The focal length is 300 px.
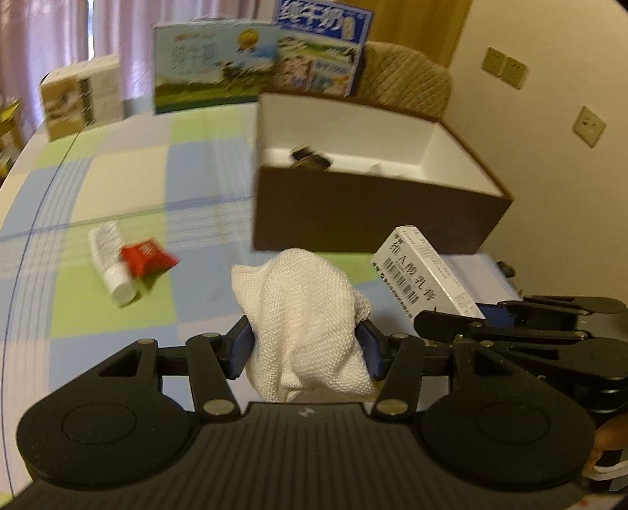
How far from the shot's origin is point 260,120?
33.1cm

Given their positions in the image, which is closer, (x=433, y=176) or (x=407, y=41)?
(x=433, y=176)

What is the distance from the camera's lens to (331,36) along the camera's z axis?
54.4cm

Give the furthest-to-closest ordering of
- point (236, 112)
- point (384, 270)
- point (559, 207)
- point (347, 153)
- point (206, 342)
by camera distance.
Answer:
point (559, 207) → point (236, 112) → point (347, 153) → point (384, 270) → point (206, 342)

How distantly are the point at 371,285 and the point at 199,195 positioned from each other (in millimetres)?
258

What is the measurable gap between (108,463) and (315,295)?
0.106 meters

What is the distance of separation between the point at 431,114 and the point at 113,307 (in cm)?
105.4

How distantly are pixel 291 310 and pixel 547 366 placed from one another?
0.117 m

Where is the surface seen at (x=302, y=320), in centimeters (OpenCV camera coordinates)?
(-0.5, 2.8, 12.7)

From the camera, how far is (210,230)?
34.6cm

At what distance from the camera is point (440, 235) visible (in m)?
0.367

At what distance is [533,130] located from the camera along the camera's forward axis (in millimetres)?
641

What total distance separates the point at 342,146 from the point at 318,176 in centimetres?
27.3

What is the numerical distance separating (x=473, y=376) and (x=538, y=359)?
5.7cm

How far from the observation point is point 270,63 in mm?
561

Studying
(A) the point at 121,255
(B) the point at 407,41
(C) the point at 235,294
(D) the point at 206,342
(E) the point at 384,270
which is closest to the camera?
(D) the point at 206,342

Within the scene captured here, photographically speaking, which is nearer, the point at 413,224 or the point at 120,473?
the point at 120,473

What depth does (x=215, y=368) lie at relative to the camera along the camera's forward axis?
7.9cm

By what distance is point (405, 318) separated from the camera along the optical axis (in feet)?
1.048

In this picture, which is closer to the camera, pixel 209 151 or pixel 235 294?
pixel 235 294

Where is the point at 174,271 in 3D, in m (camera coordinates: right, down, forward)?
(-0.151, 0.018, 0.296)

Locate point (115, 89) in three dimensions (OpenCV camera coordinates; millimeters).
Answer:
(-391, -328, 420)

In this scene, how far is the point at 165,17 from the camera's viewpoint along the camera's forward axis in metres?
0.948
